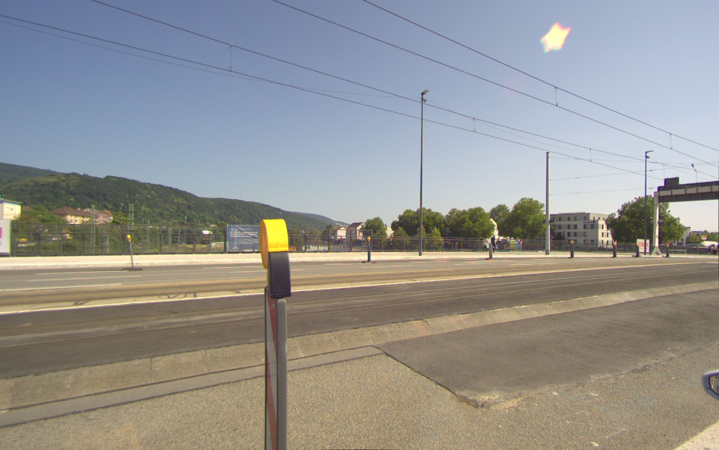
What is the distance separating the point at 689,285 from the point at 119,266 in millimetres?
20876

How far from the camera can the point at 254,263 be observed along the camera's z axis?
18.3 metres

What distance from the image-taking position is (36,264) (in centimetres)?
1679

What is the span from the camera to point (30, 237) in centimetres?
2063

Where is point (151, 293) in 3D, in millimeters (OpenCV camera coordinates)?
(-4073, 1228, 7131)

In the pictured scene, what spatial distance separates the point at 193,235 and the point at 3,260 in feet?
30.7

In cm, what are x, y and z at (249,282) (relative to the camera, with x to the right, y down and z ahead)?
(-278, 130, 913)

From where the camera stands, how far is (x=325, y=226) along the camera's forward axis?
97.8 ft

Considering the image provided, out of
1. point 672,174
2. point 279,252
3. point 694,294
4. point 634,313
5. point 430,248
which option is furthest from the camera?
point 672,174

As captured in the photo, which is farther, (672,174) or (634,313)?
(672,174)

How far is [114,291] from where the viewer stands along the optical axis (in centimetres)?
751

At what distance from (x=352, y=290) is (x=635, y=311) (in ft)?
17.8

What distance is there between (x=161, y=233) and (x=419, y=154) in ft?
62.4

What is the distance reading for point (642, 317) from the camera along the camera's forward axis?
257 inches

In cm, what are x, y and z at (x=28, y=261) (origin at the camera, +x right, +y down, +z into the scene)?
(-1514, 149, 1671)

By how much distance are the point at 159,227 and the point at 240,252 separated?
211 inches

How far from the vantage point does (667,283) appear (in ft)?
32.0

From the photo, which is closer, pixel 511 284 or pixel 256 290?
pixel 256 290

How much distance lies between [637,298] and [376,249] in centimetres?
2369

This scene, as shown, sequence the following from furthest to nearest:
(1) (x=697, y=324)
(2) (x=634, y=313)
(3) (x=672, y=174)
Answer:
(3) (x=672, y=174)
(2) (x=634, y=313)
(1) (x=697, y=324)

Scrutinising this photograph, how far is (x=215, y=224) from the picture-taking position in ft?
83.8

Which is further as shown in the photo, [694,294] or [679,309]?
[694,294]

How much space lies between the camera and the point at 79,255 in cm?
2018
